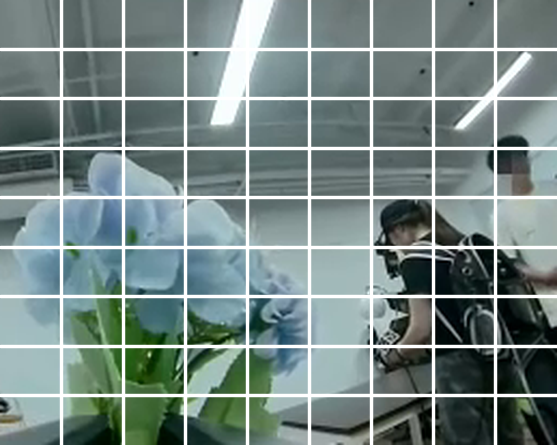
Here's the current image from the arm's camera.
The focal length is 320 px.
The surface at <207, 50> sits 9.1 ft from the camera.
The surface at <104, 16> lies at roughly 6.5 ft from the camera.
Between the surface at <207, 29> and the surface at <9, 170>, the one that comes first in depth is the surface at <9, 170>.
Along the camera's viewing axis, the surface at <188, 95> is 10.3 ft out.
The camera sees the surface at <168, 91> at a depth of 9.7 ft.
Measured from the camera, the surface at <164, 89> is 9.5 ft away.
